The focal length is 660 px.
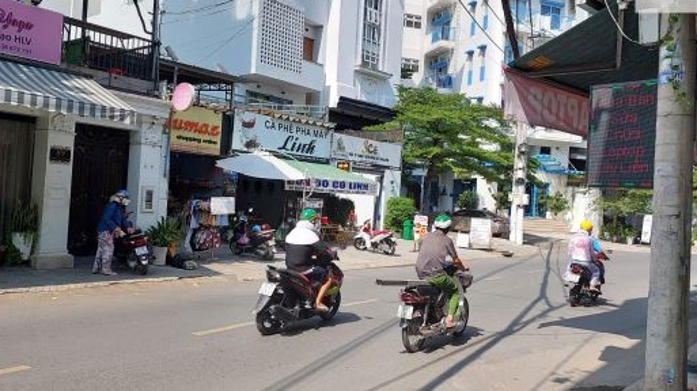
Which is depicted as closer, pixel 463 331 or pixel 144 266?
pixel 463 331

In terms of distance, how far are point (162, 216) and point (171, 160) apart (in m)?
6.01

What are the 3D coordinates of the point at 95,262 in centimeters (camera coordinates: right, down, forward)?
(-473, 126, 1264)

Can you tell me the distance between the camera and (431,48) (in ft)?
169

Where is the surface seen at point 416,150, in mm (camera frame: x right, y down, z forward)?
(3015, -2017, 29212)

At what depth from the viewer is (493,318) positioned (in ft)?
34.3

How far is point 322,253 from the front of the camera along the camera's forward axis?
8.63 m

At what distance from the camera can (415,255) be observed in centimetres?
2149

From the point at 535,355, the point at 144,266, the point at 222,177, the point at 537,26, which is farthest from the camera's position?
the point at 537,26

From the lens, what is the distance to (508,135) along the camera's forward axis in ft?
111

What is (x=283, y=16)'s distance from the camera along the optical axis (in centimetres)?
2812

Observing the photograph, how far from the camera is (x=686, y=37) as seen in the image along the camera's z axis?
5062 millimetres

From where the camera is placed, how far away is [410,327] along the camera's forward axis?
7778 millimetres

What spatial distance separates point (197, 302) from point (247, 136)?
405 inches

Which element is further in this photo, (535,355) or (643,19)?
(535,355)

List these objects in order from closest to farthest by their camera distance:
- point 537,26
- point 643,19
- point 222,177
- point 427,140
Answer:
point 643,19 → point 222,177 → point 427,140 → point 537,26

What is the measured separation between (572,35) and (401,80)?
32816 millimetres

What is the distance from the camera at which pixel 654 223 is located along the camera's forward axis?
5.08 meters

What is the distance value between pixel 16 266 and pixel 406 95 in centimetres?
2103

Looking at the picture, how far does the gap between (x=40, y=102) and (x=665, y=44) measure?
9018 millimetres

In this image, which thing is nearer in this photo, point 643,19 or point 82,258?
point 643,19

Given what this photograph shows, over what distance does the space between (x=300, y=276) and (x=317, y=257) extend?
1.19ft

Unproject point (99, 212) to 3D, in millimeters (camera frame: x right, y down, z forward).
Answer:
(-5439, 368, 14757)
